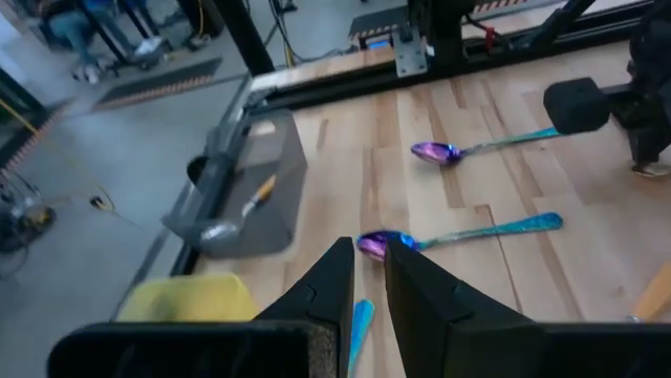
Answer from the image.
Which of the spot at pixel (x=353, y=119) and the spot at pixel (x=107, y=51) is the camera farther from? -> the spot at pixel (x=107, y=51)
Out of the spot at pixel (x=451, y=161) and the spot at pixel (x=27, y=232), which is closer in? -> the spot at pixel (x=451, y=161)
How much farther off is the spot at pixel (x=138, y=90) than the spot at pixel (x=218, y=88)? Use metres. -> 0.50 meters
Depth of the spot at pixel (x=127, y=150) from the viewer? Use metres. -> 2.61 meters
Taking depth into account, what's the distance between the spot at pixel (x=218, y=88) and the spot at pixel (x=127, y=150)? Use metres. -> 0.88 meters
